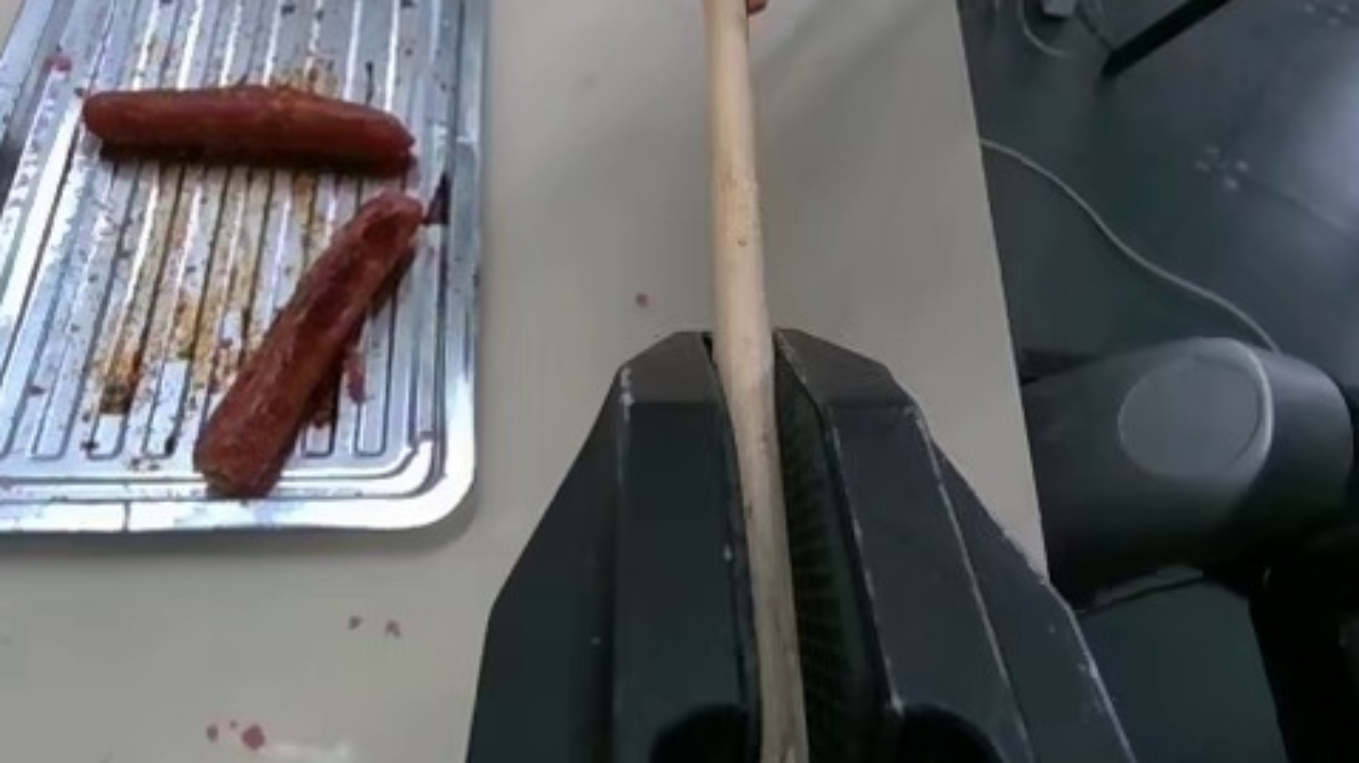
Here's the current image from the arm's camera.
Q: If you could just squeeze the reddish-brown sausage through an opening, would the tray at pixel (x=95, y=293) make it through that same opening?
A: No.
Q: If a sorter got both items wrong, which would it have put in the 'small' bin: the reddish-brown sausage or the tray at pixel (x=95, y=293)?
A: The tray.
